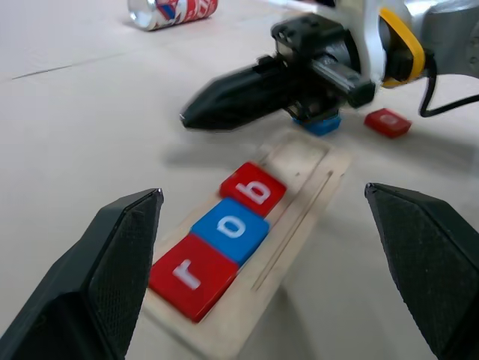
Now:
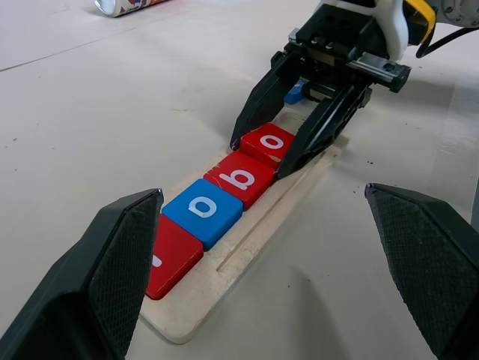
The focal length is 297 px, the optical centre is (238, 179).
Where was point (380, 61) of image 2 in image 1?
moved
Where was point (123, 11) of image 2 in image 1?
[157, 26]
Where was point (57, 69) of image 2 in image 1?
[91, 76]
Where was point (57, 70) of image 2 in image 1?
[91, 77]
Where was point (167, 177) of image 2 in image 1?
[194, 194]
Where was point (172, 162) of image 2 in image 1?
[199, 180]
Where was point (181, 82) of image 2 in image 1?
hidden
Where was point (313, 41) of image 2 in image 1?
moved
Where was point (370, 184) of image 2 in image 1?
on the gripper
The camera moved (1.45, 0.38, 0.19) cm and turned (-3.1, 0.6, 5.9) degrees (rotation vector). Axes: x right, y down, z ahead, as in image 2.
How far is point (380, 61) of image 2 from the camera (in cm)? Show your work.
Match in image 1: it moved, so can't triangulate
Estimated depth ~ 16.4 cm
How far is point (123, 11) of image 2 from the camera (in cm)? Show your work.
Match in image 1: (157, 26)
Lens distortion: small
Corrected for the turn = (157, 26) rotated by (3.1, -0.6, -5.9) degrees = (135, 14)
Shift in x = 135 - 123 = 12 px
Pixels from centre = 135 - 238 = -103 px
Depth = (focal length * move right - pixels from centre * move ahead) / shift = (297 * 1.45 - (-103) * 0.19) / 12 = (430.65 - (-19.57)) / 12 = 450.22 / 12 = 37.5 cm
